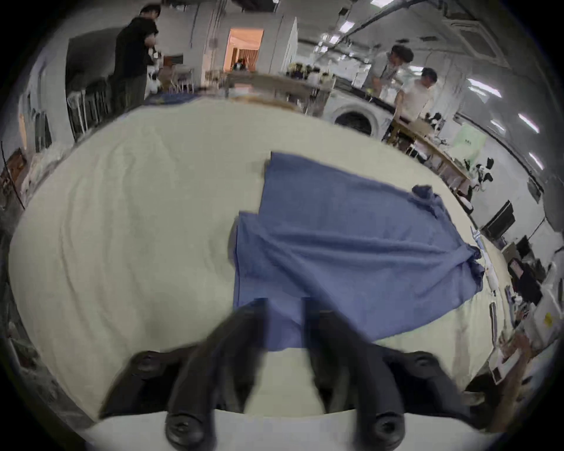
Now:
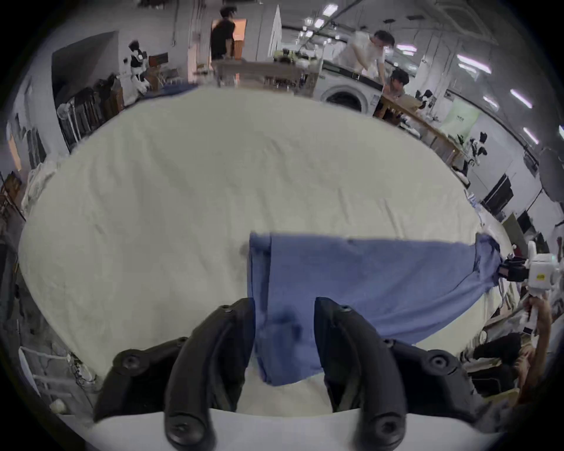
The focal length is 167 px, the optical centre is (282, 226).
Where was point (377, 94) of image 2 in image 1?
[389, 117]
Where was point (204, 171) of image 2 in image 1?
[174, 229]
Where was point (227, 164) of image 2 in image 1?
[204, 220]
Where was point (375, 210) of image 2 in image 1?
[383, 288]
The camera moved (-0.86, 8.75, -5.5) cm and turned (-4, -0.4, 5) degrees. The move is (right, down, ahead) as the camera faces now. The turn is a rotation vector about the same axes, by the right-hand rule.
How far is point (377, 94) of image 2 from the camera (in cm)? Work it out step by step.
Same point in image 1: (389, 117)
Lens distortion: too large to triangulate
Depth by eye: about 98.5 cm
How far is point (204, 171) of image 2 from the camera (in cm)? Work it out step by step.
Same point in image 1: (174, 229)
Lens distortion: too large to triangulate
Depth by eye: about 23.2 cm
